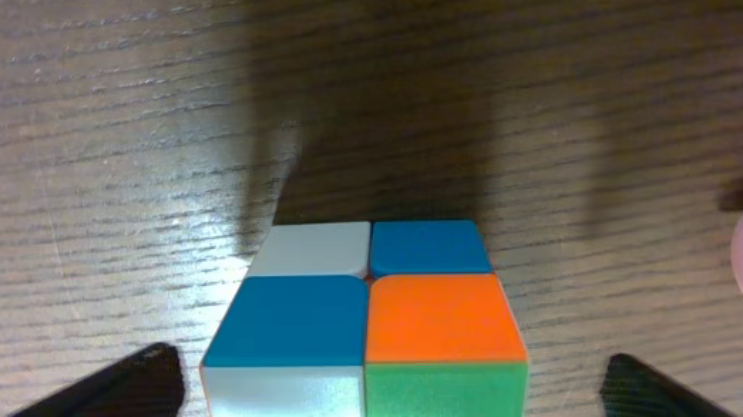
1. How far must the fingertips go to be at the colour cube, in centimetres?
roughly 3.0 centimetres
